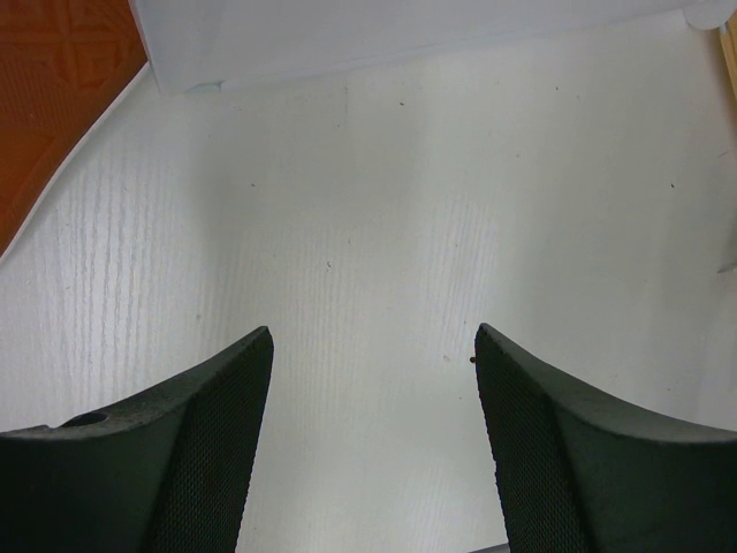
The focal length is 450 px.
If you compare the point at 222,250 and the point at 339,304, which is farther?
the point at 339,304

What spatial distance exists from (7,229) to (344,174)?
172 millimetres

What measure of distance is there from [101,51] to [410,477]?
338 millimetres

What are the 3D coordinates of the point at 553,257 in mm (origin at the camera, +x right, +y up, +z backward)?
(143, 17, -361)

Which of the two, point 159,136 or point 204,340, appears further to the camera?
point 204,340

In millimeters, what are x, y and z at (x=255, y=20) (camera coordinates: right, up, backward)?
(-65, 139, -241)

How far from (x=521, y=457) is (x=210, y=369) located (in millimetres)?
74

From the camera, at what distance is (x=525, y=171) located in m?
0.331

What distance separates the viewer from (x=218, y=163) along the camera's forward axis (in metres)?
0.251

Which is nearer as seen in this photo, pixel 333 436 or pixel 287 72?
pixel 287 72

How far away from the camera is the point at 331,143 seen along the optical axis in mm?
273

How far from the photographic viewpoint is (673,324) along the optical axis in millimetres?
440

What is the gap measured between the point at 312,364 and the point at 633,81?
1.074 feet

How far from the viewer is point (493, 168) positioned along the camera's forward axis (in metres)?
0.320

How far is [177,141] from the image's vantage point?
0.241 m

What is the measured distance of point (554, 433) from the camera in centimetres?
8.2

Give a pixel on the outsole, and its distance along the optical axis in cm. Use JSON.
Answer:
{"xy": [46, 92], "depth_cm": 18.0}

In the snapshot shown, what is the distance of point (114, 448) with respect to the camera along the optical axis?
0.061 meters
